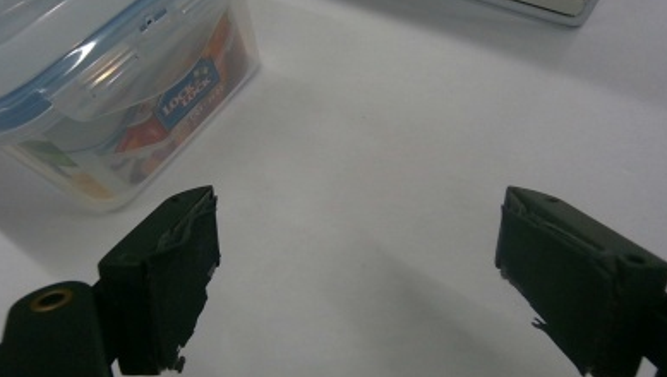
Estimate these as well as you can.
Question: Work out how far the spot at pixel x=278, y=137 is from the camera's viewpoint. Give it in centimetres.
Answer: approx. 18.0 centimetres

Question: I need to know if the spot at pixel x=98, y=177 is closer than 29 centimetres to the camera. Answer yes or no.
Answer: yes

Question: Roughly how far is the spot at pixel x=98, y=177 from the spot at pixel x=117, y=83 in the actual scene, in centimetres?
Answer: approx. 4.5 centimetres

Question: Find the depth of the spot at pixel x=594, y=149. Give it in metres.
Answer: approx. 0.167 metres

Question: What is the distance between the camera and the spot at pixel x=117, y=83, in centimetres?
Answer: approx. 12.2 centimetres

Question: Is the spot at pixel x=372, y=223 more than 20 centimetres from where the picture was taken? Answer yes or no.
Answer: no

